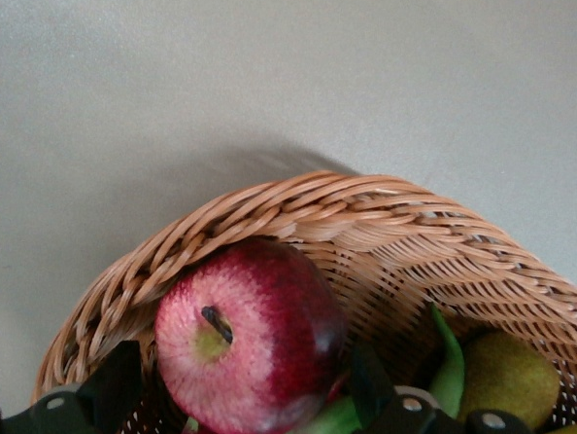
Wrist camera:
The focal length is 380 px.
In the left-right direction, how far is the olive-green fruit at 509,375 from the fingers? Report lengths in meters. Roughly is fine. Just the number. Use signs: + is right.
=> 0.14
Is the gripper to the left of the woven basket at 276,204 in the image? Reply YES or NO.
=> YES
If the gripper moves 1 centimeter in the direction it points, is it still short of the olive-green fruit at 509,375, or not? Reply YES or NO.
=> YES
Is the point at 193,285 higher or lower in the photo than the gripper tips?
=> higher
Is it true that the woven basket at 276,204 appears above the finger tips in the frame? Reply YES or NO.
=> YES
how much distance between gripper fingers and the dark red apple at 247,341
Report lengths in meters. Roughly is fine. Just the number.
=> 0.05
